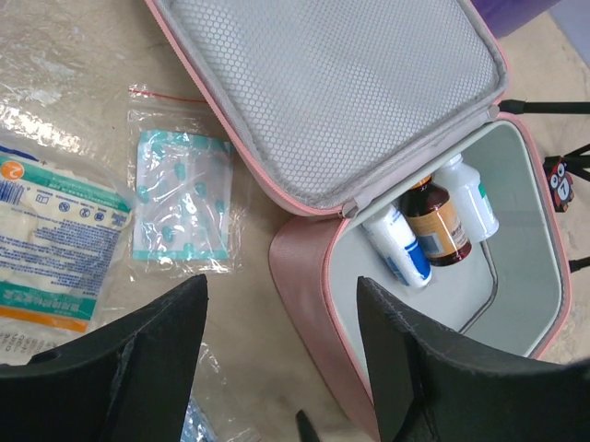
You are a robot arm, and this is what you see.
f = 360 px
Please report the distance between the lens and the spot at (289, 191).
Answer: 21.5 cm
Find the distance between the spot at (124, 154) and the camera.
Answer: 23.6 cm
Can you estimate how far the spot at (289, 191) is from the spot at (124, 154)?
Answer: 11.4 cm
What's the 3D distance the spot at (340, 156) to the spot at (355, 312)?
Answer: 16.1 cm
